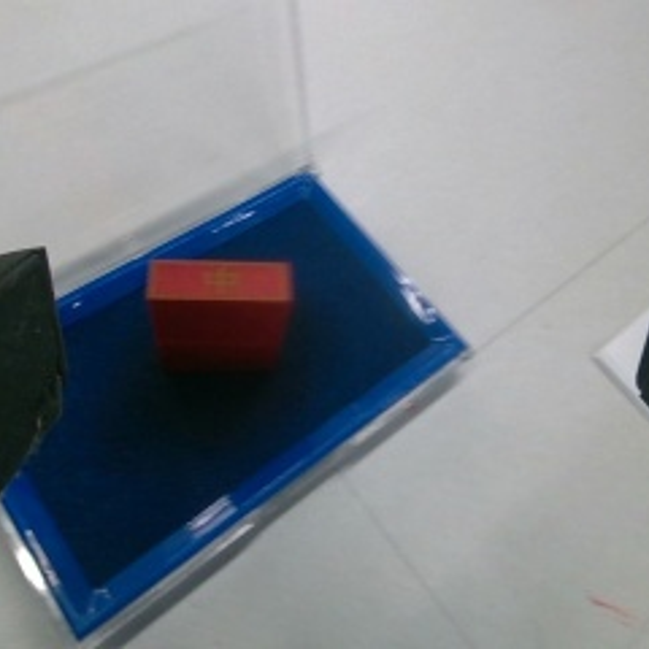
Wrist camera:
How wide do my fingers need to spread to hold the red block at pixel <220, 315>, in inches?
About 1.3 inches.
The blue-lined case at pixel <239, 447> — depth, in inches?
About 6.4 inches.
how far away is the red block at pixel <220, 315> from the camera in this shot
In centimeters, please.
About 14.2 centimeters.
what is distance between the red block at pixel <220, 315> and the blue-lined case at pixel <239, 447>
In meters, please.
About 0.041 meters.
